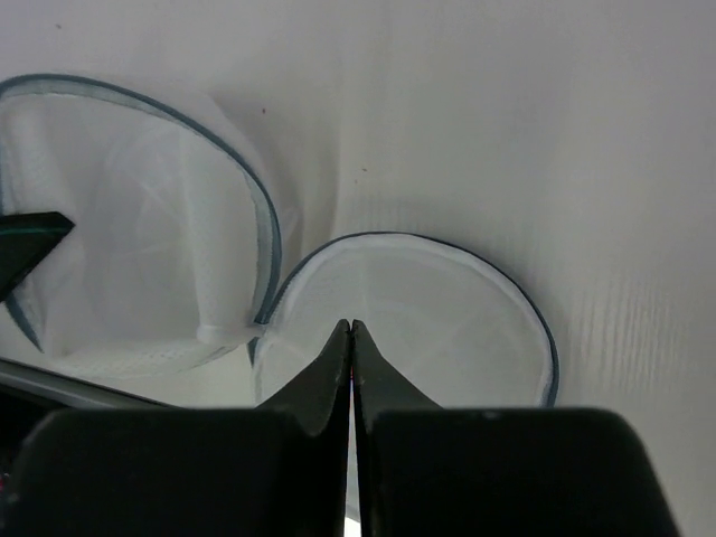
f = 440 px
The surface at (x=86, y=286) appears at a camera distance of 10.1 in.
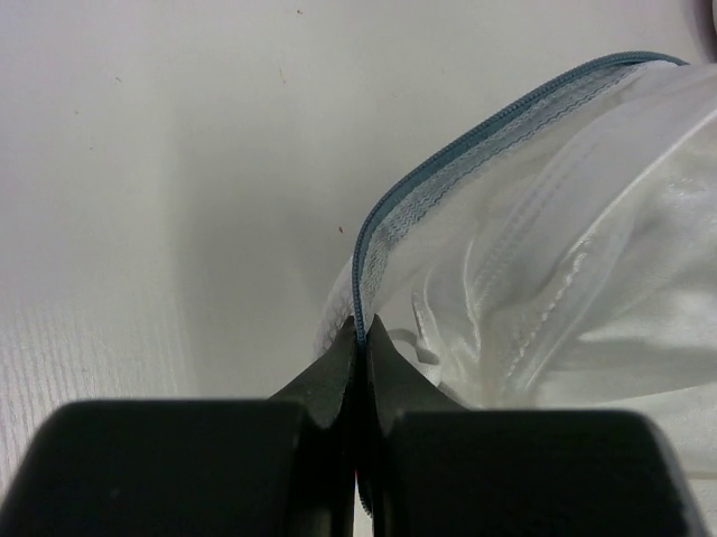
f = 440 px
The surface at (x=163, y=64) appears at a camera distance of 8.9 in.
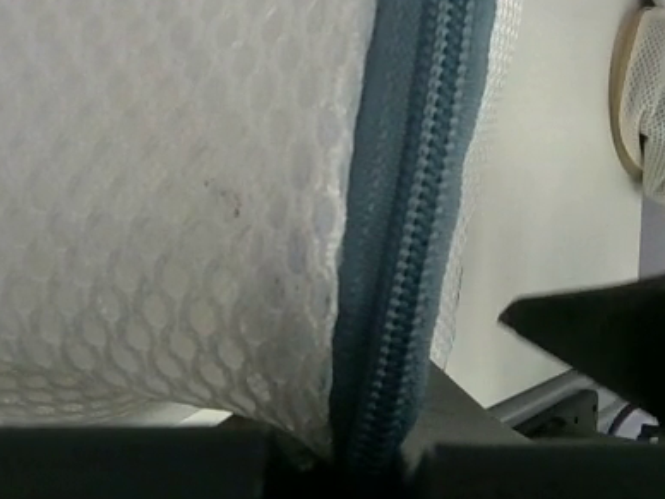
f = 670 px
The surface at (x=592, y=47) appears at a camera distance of 20.6 in.
